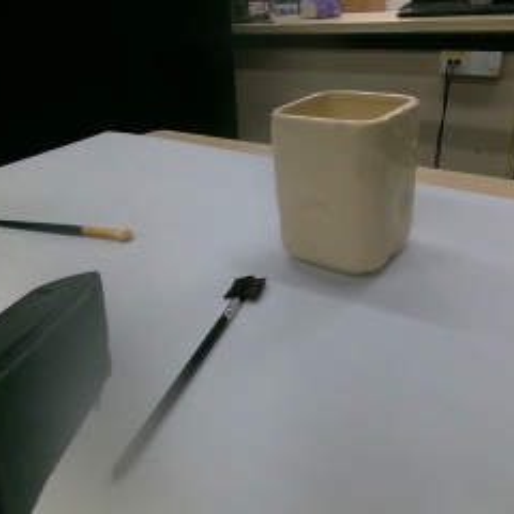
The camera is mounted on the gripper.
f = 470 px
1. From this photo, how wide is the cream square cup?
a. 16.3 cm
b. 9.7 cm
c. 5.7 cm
b
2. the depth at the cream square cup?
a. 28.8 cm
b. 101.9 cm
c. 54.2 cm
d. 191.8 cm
a
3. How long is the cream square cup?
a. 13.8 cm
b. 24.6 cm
a
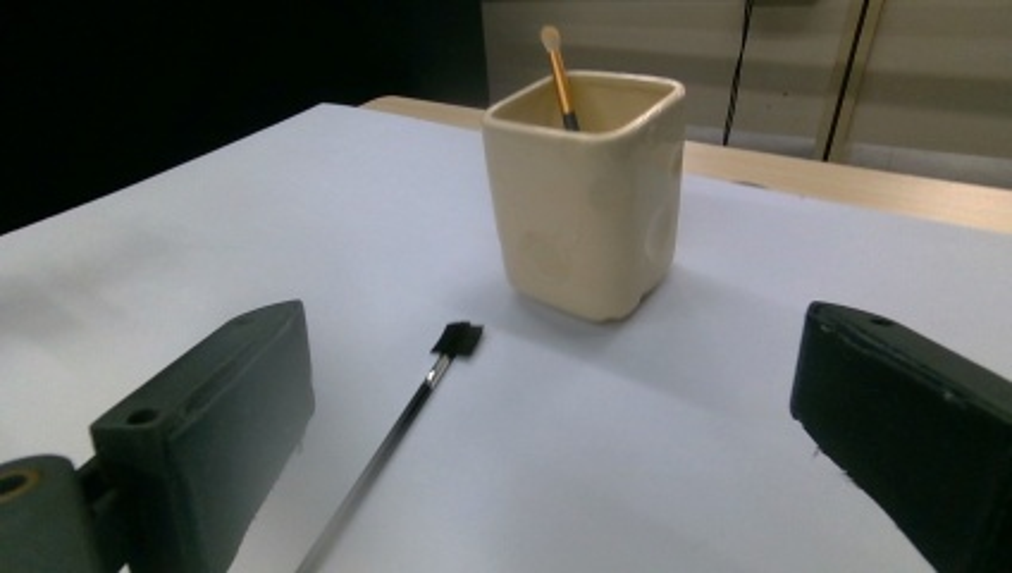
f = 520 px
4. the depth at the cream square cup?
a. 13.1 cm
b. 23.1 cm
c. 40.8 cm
b
